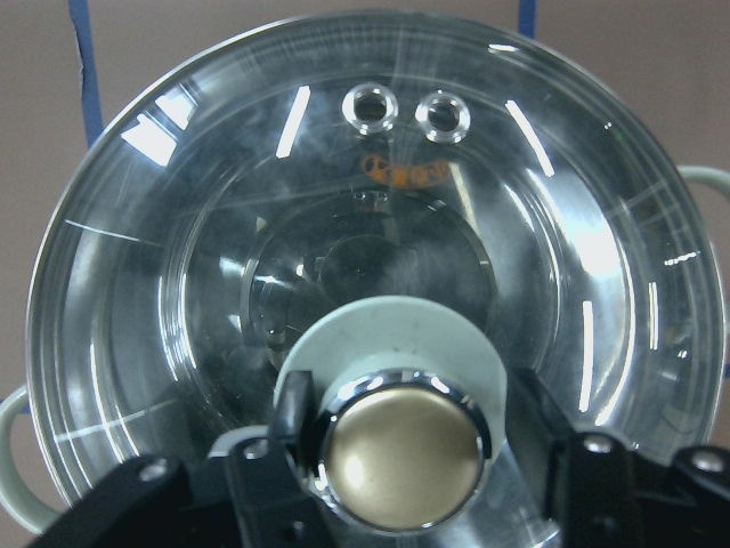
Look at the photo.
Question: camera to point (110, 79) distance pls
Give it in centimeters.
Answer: 28.6

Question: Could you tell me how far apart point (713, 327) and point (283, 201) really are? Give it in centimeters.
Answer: 15.6

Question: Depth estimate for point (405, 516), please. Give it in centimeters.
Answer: 12.7

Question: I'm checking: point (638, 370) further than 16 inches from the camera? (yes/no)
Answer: no

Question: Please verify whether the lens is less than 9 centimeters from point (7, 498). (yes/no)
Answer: no

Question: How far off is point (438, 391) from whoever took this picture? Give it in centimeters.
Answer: 12.6

